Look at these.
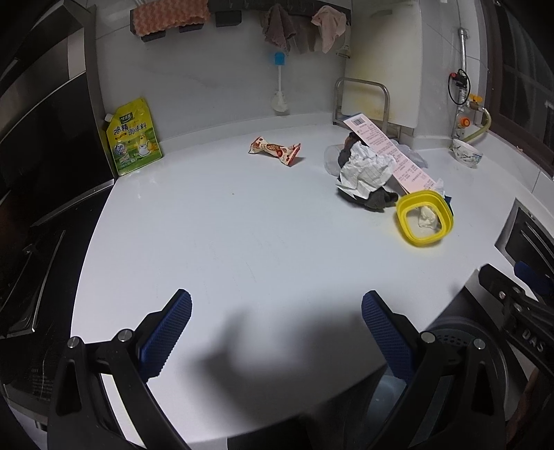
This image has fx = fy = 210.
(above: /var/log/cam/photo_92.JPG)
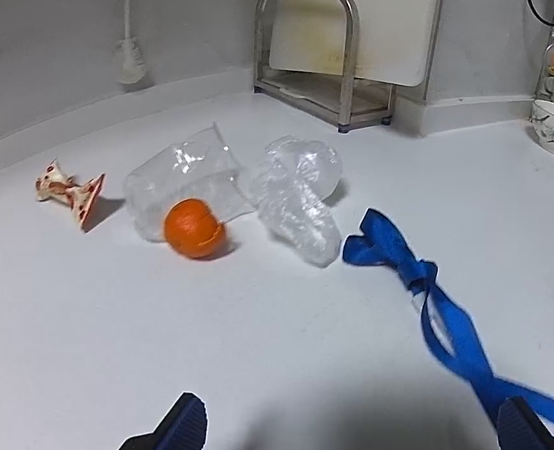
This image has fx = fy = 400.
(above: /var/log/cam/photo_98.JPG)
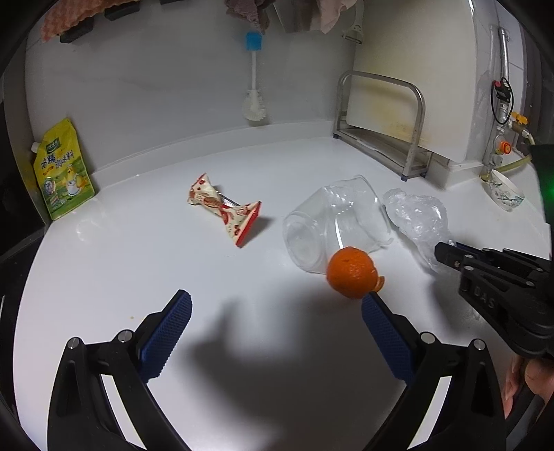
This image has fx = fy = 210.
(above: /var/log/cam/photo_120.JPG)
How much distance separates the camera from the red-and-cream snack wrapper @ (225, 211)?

The camera sees the red-and-cream snack wrapper @ (225, 211) at a depth of 21.0 cm.

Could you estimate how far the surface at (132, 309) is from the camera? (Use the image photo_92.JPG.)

The surface at (132, 309) has a depth from the camera of 16.7 cm.

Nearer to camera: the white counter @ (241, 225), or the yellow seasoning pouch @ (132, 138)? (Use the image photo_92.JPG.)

When the white counter @ (241, 225) and the yellow seasoning pouch @ (132, 138) are compared by distance to the camera, the closer is the white counter.

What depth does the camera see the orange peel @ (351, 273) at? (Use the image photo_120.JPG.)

The orange peel @ (351, 273) lies at roughly 14.8 cm from the camera.

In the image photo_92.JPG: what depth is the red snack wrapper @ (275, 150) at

The red snack wrapper @ (275, 150) lies at roughly 38.7 cm from the camera.

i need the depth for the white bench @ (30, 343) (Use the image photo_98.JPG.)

The range from the camera to the white bench @ (30, 343) is 20.9 cm.

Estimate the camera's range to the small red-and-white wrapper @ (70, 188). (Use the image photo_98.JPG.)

The distance from the camera to the small red-and-white wrapper @ (70, 188) is 30.5 cm.

